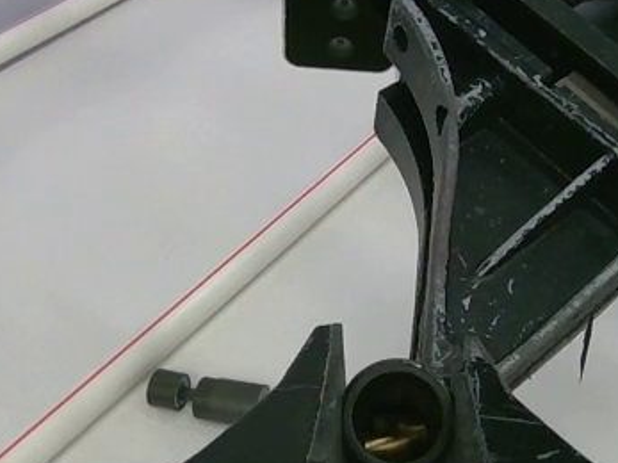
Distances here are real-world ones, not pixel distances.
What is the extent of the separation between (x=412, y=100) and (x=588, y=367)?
27.9 cm

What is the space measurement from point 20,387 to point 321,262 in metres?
0.211

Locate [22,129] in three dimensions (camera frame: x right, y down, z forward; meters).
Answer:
(-0.249, -0.089, 0.646)

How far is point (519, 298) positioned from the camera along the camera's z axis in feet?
0.523

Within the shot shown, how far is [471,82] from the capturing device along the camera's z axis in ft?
0.617

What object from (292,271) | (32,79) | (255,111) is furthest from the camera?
(32,79)

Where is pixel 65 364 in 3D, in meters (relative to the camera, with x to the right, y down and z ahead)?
(-0.157, 0.087, 0.470)

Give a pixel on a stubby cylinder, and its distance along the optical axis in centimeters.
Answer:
(212, 399), 41.4 centimeters

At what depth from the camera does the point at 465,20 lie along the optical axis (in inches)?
7.55

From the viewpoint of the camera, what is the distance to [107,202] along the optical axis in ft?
1.877

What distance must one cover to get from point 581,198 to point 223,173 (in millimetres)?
434

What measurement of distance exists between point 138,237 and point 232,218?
0.071 meters

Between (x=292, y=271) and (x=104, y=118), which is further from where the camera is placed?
(x=104, y=118)

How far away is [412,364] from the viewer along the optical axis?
118 mm

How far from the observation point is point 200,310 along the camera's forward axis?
467 millimetres

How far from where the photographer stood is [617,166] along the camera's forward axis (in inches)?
6.59

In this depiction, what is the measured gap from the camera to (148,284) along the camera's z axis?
510 mm

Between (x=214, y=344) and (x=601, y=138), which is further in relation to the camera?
(x=214, y=344)
